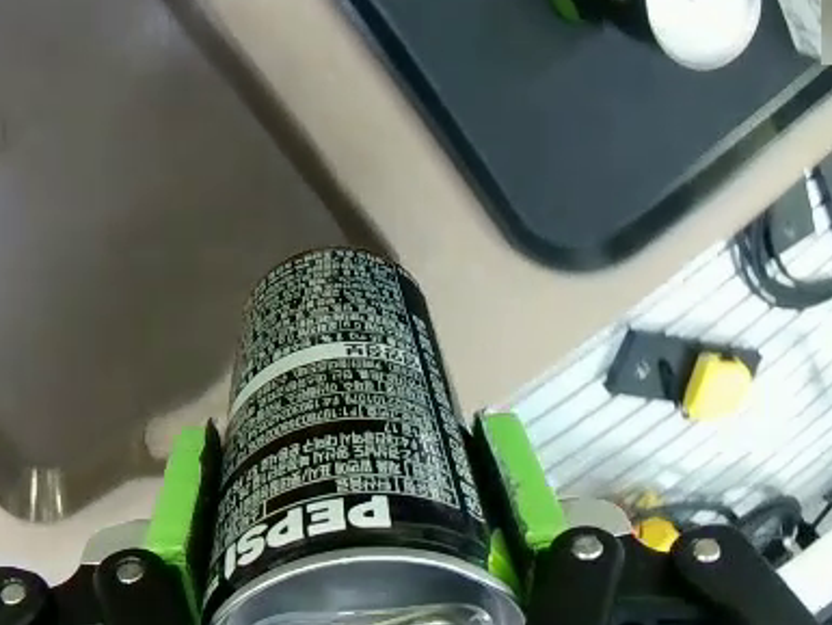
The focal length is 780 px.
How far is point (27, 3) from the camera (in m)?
0.341
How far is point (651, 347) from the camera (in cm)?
63.9
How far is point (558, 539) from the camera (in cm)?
10.4
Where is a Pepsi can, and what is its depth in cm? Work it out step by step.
Position in the image: (331, 440)
Endpoints: (216, 493), (477, 473)
Size in the image = sqrt((477 - 216)^2 + (493 - 473)^2) = 262 px
Physical size: about 4.2 cm
Depth = focal length * physical size / size in the image = 780 * 4.2 / 262 = 12.5 cm
